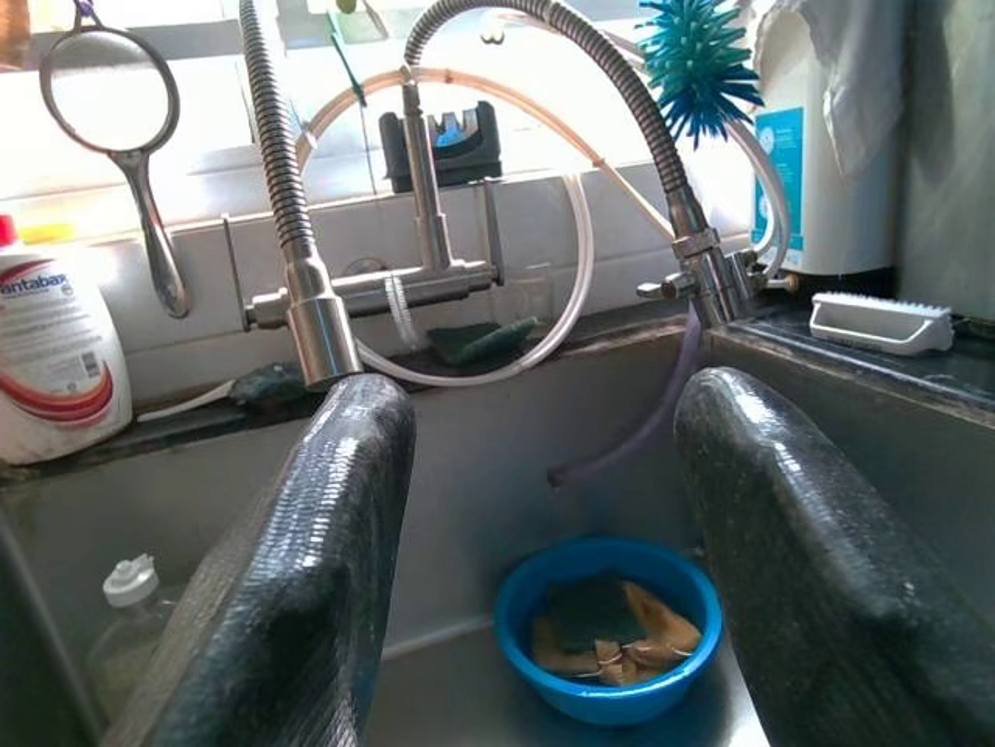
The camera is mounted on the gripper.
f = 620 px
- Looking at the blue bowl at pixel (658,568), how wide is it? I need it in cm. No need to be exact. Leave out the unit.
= 15
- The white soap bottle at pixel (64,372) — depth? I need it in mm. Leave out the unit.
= 390
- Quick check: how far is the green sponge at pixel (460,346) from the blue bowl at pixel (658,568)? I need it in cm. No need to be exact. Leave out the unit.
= 23
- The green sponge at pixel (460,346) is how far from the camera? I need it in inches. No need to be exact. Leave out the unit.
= 18
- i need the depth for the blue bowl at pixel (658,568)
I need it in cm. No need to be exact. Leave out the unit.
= 48
